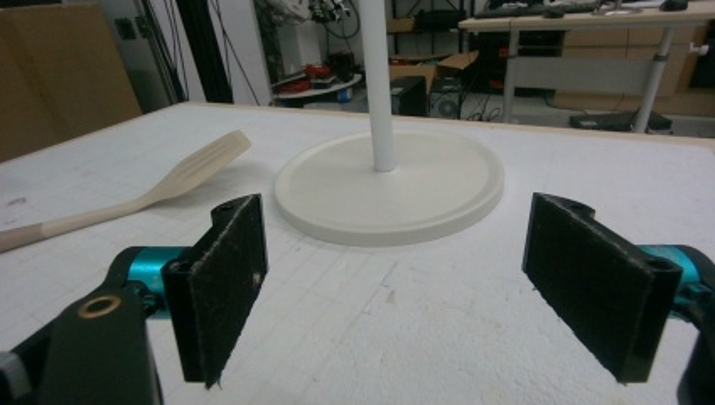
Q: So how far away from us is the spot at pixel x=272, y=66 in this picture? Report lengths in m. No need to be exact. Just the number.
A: 3.1
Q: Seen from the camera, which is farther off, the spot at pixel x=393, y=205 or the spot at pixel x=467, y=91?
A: spot at pixel x=467, y=91
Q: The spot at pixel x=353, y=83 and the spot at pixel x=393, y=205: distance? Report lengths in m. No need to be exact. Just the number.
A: 3.1
